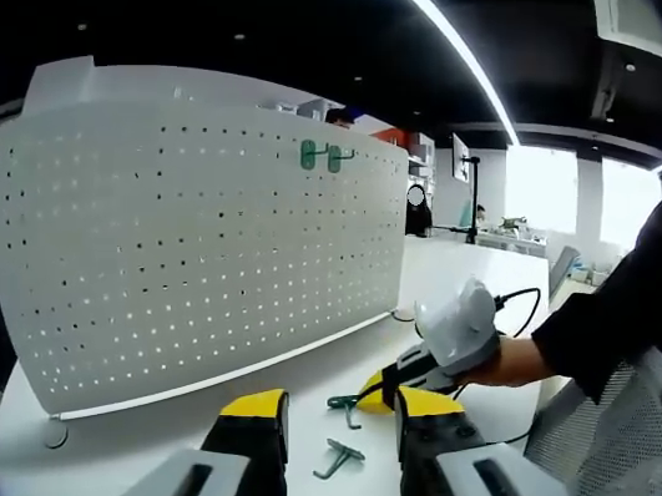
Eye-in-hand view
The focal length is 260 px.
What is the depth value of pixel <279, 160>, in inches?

Roughly 13.4 inches.

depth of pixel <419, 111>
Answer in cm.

It's 380.2 centimetres away.

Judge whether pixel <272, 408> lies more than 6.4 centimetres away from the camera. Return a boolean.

true

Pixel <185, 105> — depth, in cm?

The camera is 23.9 centimetres from pixel <185, 105>.

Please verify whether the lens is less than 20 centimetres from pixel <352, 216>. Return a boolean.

false

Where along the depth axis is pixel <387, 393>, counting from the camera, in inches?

About 10.2 inches from the camera.

